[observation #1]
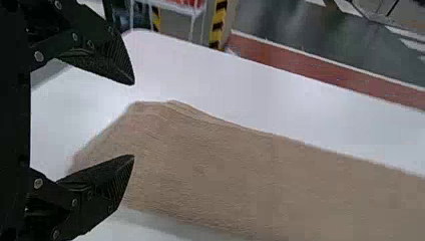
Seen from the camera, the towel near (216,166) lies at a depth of 0.30 m.
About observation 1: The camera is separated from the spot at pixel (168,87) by 0.39 m.
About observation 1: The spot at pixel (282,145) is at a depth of 0.35 m.
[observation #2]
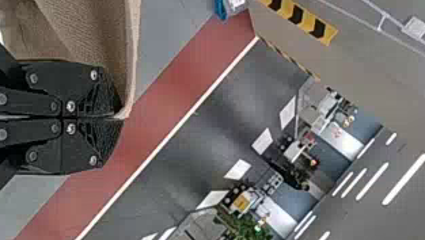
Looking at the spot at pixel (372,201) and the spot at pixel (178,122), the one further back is the spot at pixel (372,201).
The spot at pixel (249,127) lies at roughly 5.35 m from the camera.
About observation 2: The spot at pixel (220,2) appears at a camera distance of 2.04 m.
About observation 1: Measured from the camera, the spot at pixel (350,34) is 3.76 m away.
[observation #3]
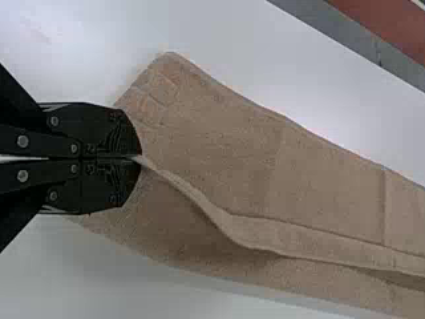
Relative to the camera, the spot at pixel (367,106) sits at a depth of 0.48 m.
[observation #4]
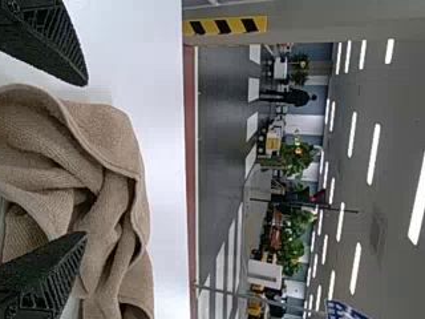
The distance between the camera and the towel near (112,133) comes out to 0.28 m.
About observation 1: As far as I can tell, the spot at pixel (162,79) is 0.40 m from the camera.
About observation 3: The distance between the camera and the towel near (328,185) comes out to 0.38 m.
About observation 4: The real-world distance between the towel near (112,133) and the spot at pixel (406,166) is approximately 5.07 m.
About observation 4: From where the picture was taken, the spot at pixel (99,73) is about 0.33 m away.
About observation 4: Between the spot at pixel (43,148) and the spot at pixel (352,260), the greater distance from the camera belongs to the spot at pixel (352,260).
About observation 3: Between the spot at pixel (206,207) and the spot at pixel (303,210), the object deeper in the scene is the spot at pixel (303,210).
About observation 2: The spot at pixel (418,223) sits 3.76 m from the camera.
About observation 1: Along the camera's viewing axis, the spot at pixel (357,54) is 3.13 m out.
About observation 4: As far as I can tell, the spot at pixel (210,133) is 3.83 m from the camera.
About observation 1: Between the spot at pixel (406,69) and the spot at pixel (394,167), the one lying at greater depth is the spot at pixel (406,69).
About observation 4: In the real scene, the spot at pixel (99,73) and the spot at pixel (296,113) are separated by 12.06 m, point to point.
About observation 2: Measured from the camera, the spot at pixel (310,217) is 11.72 m away.
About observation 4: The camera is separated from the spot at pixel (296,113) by 11.73 m.
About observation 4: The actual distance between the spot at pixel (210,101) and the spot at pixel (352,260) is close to 5.85 m.
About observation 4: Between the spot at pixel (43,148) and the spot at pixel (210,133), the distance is 3.61 m.
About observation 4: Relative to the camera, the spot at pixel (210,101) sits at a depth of 3.72 m.
